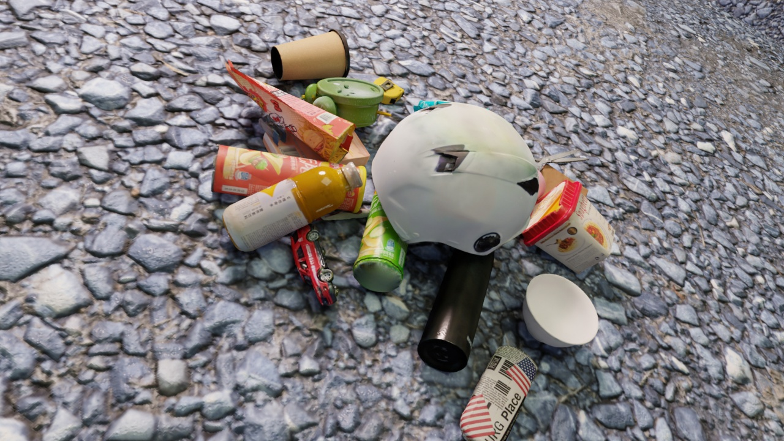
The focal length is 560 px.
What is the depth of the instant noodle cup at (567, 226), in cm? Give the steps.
Edge pixels: (551, 189), (602, 260)
Physical size across the line of sight ≈ 14.9 cm
Size in the image = √((602 − 551)² + (260 − 189)²) = 87 px
Distance from the camera = focal length × physical size / size in the image = 560 × 14.9 / 87 = 95.9 cm
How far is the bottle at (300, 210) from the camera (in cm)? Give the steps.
Edge pixels: (228, 234), (365, 169)
Physical size across the line of sight ≈ 20.5 cm
Size in the image = √((365 − 228)² + (234 − 169)²) = 152 px
Distance from the camera = focal length × physical size / size in the image = 560 × 20.5 / 152 = 75.5 cm
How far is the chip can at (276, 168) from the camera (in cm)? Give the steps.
Edge pixels: (215, 168), (365, 190)
Physical size across the line of sight ≈ 22.1 cm
Size in the image = √((365 − 215)² + (190 − 168)²) = 152 px
Distance from the camera = focal length × physical size / size in the image = 560 × 22.1 / 152 = 81.4 cm
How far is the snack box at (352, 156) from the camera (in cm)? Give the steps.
Edge pixels: (262, 139), (369, 153)
Physical size across the line of sight ≈ 17.6 cm
Size in the image = √((369 − 262)² + (153 − 139)²) = 108 px
Distance from the camera = focal length × physical size / size in the image = 560 × 17.6 / 108 = 91.3 cm
